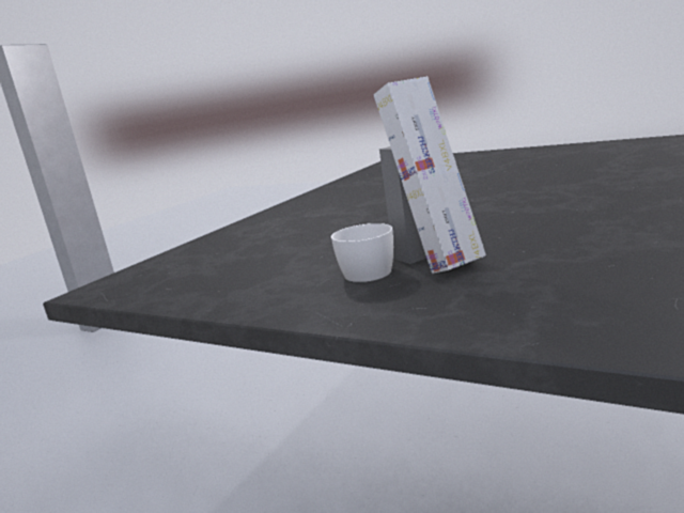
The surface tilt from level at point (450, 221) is 71 deg.
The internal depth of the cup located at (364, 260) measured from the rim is 53mm.
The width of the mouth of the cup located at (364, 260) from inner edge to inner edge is 74mm.
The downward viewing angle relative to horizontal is 17 deg.
